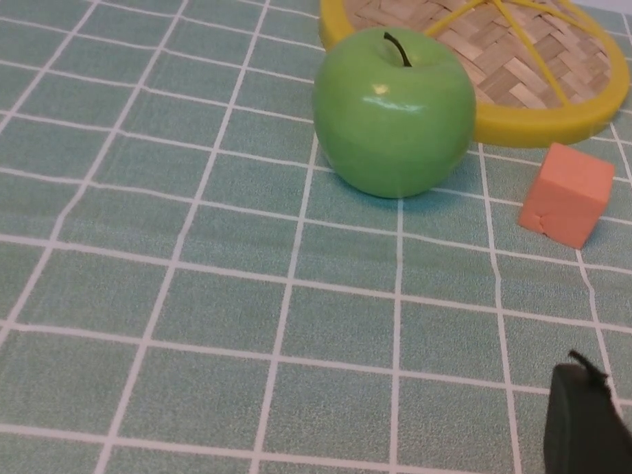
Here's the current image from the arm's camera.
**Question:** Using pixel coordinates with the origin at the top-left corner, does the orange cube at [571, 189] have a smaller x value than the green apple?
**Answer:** no

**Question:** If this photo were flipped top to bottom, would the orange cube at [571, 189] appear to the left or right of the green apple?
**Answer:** right

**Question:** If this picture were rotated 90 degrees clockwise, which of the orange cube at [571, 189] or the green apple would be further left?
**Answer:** the orange cube

